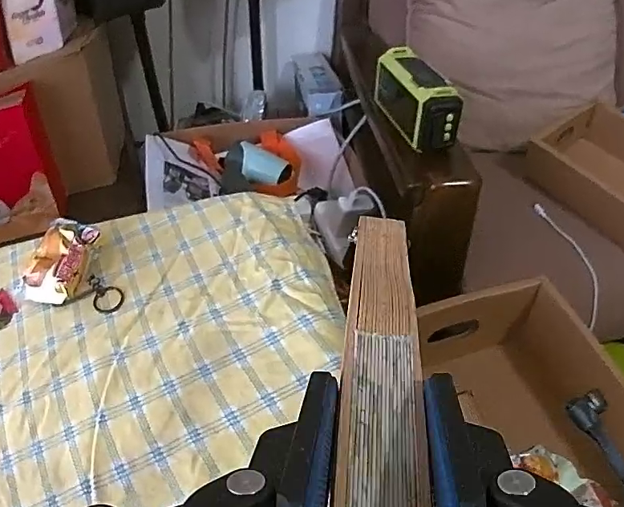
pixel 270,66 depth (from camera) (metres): 1.17
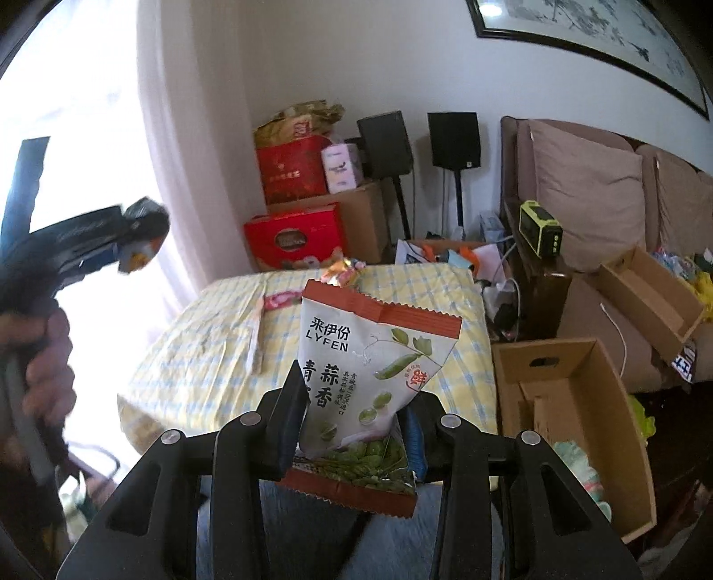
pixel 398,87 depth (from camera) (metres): 0.87
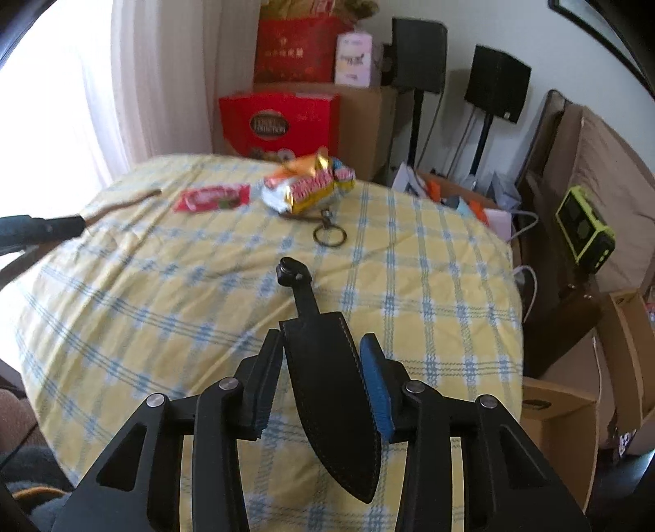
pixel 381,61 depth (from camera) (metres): 0.51
